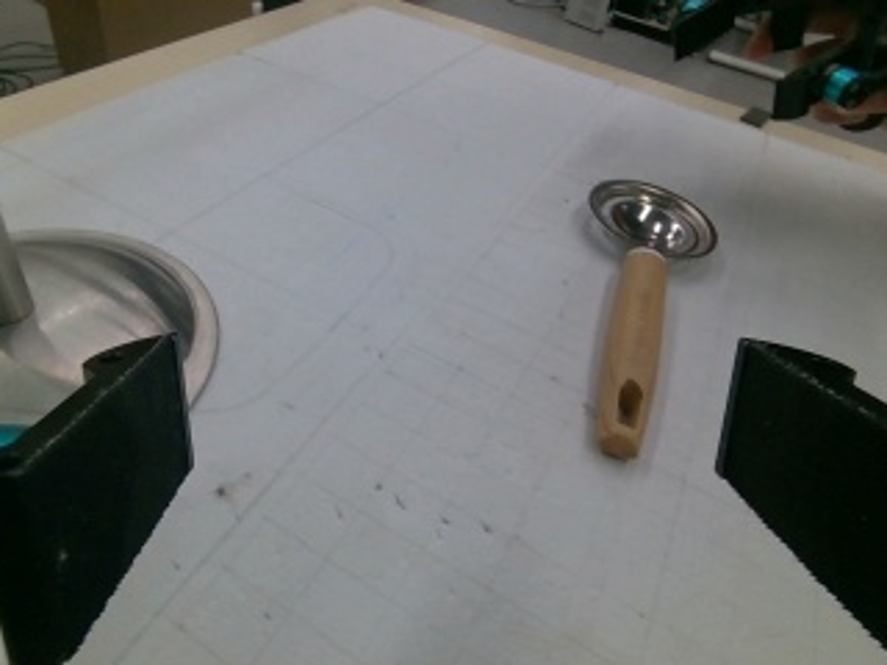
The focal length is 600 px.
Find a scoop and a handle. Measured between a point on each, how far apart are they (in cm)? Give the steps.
Scoop: pixel (644, 214), depth ≈ 34.6 cm
Handle: pixel (636, 317), depth ≈ 26.6 cm
Gap across the image ≈ 7.2 cm
Depth gap = 34.6 - 26.6 = 8.0 cm
Total distance = √(gap across the image² + depth gap²) = √(7.2² + 8.0²) = 10.8 cm
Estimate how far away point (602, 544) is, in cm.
20.4
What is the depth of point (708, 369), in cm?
27.4
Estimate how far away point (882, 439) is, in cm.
6.6
